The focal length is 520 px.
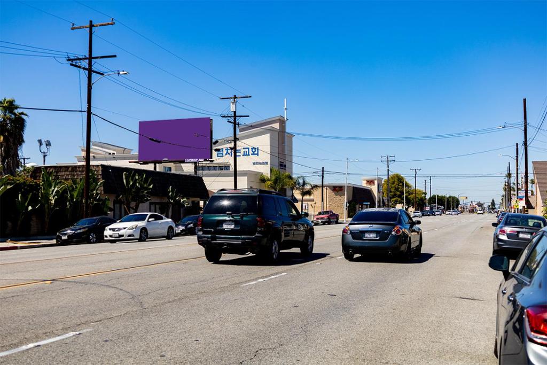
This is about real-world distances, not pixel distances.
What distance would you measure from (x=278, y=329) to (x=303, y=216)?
34.9ft

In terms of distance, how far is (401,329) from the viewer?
715cm

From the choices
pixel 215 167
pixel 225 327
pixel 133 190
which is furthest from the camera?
pixel 215 167

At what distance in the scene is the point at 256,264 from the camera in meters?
14.9

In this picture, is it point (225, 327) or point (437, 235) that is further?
point (437, 235)

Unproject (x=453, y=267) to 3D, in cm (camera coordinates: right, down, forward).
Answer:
(513, 242, 1490)

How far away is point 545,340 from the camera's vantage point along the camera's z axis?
3.35m

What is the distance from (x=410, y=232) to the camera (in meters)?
16.3

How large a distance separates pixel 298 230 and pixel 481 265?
223 inches

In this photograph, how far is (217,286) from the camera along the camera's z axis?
1070 centimetres

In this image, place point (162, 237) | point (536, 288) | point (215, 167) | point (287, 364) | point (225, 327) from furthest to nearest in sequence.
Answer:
point (215, 167) > point (162, 237) > point (225, 327) > point (287, 364) > point (536, 288)

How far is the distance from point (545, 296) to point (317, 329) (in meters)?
3.91

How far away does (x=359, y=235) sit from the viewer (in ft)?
50.6

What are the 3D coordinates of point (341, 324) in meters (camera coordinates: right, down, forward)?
(0.97, 2.01, 7.44)

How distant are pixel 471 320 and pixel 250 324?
335cm

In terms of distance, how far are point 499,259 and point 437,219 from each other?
75.5m

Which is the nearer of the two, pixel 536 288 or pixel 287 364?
pixel 536 288

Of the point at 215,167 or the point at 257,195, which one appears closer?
the point at 257,195

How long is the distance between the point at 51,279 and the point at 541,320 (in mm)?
10398

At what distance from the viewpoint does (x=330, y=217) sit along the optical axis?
63.5 meters

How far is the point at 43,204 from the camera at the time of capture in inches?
1283

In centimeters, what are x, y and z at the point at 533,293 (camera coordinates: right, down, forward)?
(185, 79, 372)

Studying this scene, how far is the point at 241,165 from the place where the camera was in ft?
248
